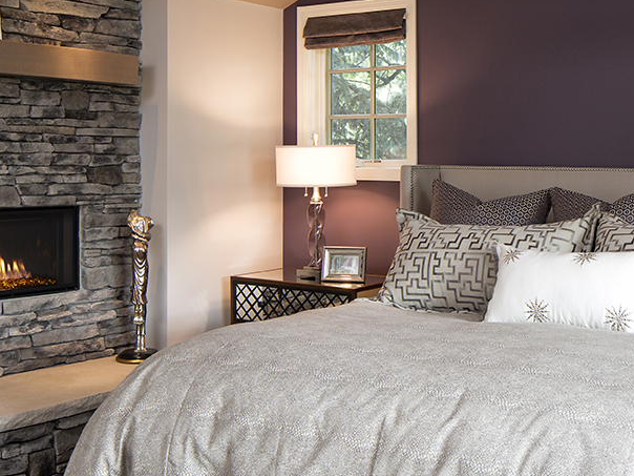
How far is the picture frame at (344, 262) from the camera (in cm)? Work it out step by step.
Opposite edges: (322, 264), (365, 264)
Real span: about 21.6 cm
Span in pixels = 365 - 322 = 43 px
Focal length: about 980 px
Depth = focal length * real span / span in pixels = 980 * 21.6 / 43 = 492.3 cm
